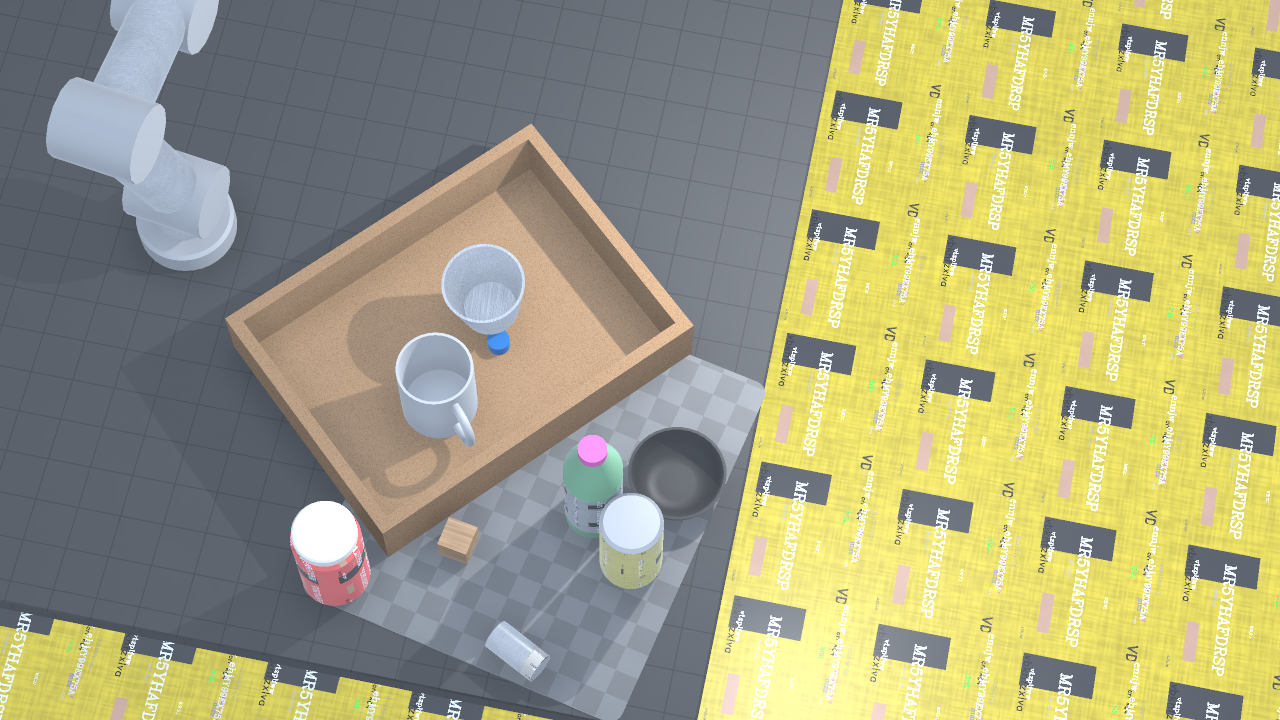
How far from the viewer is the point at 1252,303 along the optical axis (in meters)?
3.817

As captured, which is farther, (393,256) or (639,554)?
(393,256)

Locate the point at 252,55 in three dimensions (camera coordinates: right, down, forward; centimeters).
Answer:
(-44.3, -34.8, 313.6)

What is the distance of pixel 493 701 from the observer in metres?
2.844

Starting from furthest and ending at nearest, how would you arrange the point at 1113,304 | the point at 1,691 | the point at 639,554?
1. the point at 1113,304
2. the point at 1,691
3. the point at 639,554

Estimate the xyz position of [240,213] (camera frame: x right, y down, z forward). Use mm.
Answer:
(-445, -163, 3058)

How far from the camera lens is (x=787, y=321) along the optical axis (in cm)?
380.0

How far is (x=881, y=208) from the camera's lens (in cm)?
386.9

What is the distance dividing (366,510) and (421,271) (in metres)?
0.317

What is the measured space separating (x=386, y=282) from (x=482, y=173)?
0.160 metres

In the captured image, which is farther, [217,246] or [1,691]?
[1,691]

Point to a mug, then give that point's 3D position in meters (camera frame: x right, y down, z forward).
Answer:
(438, 386), at (-0.218, 0.029, 2.970)

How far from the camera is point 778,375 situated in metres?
3.768

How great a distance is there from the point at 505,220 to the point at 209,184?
33.7 centimetres

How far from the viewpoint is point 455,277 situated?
2950 millimetres

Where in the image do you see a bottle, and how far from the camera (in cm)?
(590, 483), 278.2 cm

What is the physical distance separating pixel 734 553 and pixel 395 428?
2.732 ft

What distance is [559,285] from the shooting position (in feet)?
9.916

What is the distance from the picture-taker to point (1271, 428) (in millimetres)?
3744
